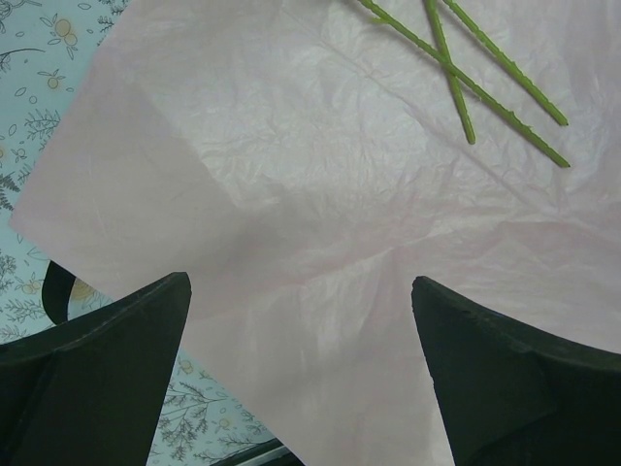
Prompt: Would you say the spot at (x=34, y=141) lies more than 0.2 m from where the camera is? (Y/N)
Response: Y

Prompt: How far is it from the spot at (x=34, y=141) over to the spot at (x=347, y=170)? Use a full sentence.
Response: The Euclidean distance from the spot at (x=34, y=141) to the spot at (x=347, y=170) measures 0.26 m.

Prompt: Guess how far the spot at (x=347, y=170) is from the lens. Use a full sentence.
Response: The camera sees the spot at (x=347, y=170) at a depth of 0.30 m.

Prompt: Next, the distance between the spot at (x=37, y=145) and the spot at (x=374, y=290). Use a full sentence.
Response: The straight-line distance between the spot at (x=37, y=145) and the spot at (x=374, y=290) is 0.31 m.

